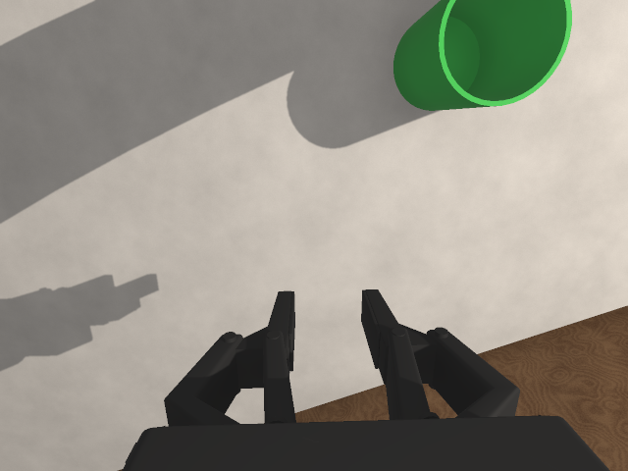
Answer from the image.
depth of the mug at (x=481, y=52) (cm) = 29.3
the point at (x=185, y=87) depth (from camera) (cm) = 30.2
depth of the point at (x=528, y=175) (cm) = 33.6
the point at (x=341, y=203) distance from the mug at (x=481, y=52) (cm) = 17.7
the point at (x=389, y=81) observed depth (cm) = 30.5
the point at (x=99, y=169) camera distance (cm) = 32.2
